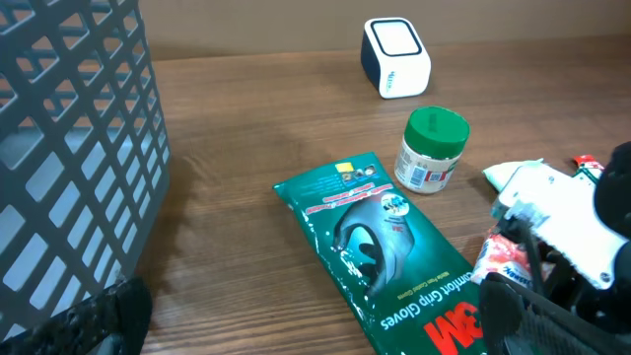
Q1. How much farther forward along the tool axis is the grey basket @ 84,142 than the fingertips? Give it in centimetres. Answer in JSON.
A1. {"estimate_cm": 11}

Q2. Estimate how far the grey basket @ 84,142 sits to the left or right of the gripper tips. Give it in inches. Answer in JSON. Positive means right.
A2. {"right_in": -6}

